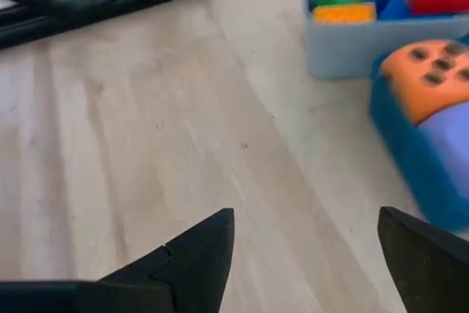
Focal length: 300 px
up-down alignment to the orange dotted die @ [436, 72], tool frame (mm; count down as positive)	-43
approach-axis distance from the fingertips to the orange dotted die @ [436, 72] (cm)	18.3
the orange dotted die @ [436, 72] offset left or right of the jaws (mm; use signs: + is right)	133
